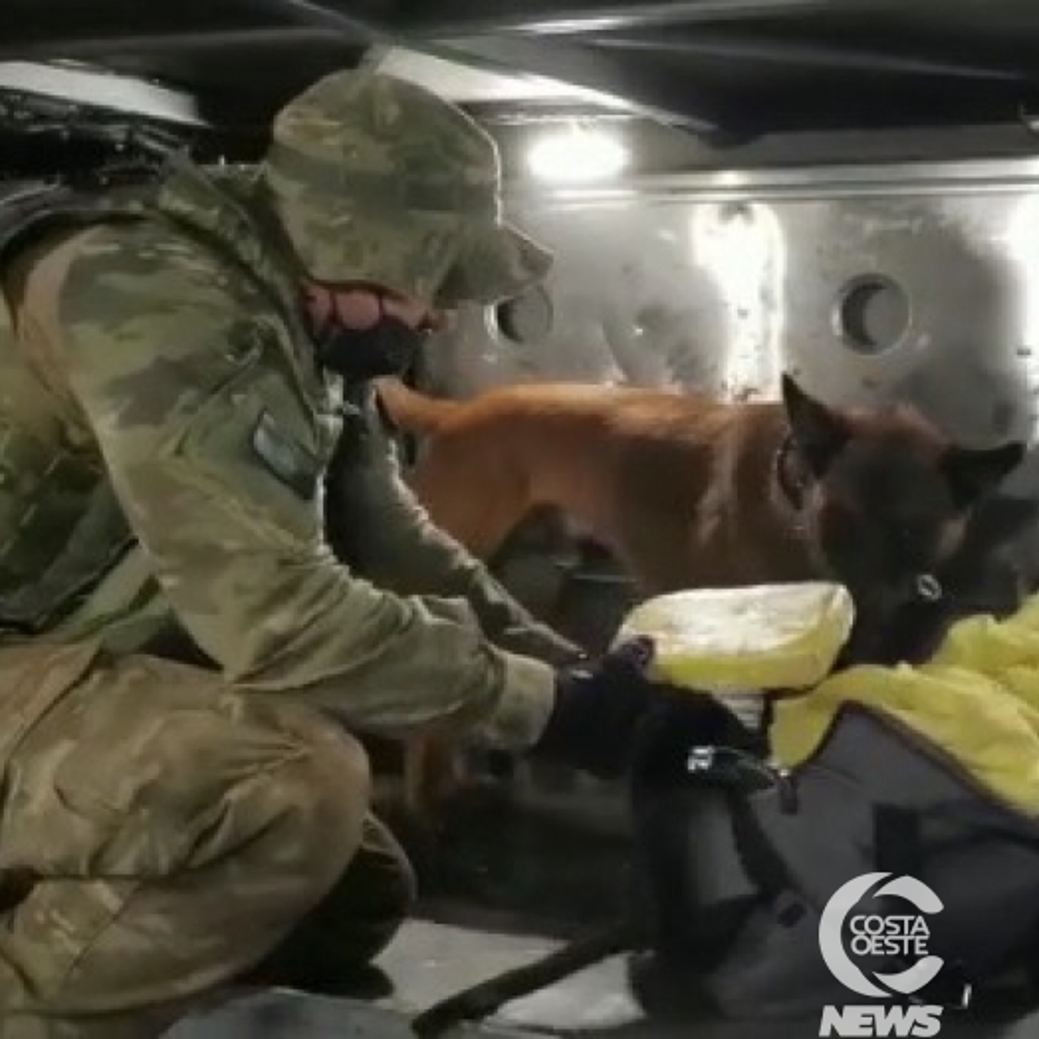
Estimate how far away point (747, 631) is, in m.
1.457
